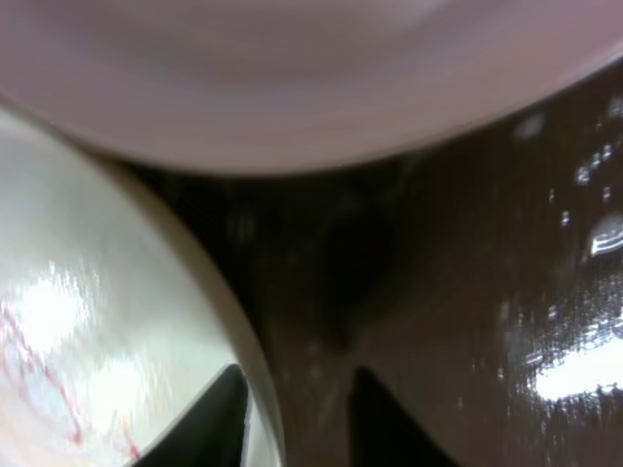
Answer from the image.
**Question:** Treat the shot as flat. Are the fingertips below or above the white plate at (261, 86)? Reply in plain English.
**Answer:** The fingertips appear below the white plate at (261, 86) in the shot.

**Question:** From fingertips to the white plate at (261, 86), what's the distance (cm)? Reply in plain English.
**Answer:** Something like 6.6 cm.

